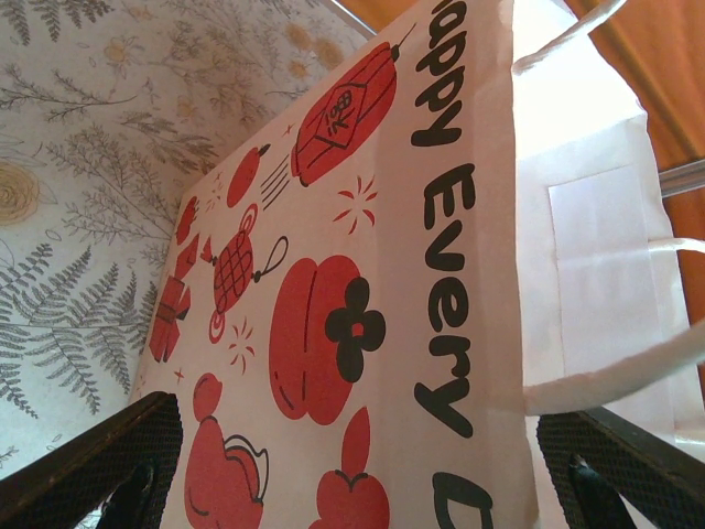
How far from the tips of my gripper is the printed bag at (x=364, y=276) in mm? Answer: 44
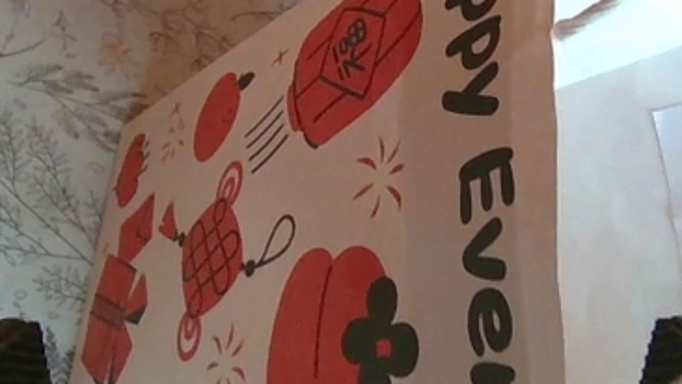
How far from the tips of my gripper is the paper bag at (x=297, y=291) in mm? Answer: 101
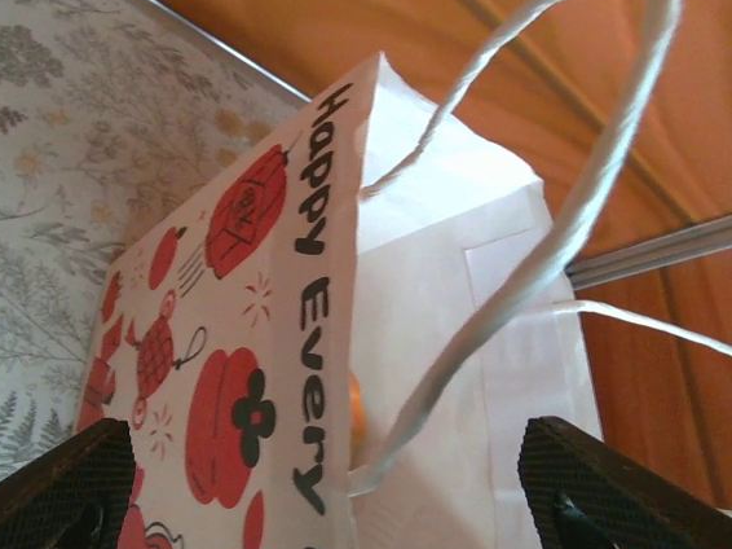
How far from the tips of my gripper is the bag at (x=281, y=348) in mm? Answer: 63
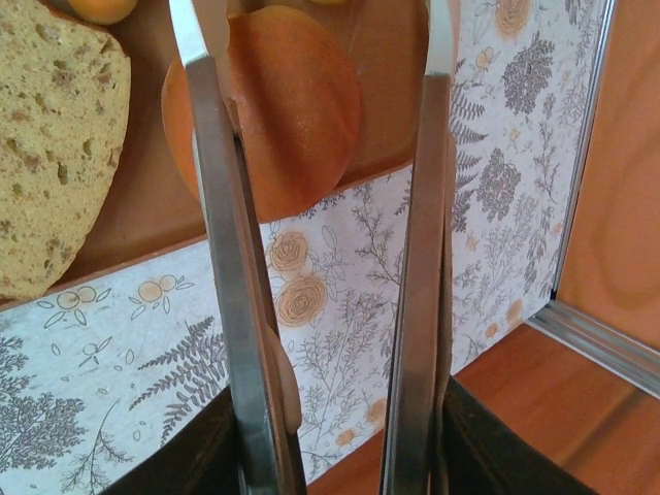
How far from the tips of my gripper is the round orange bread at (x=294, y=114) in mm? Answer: 107
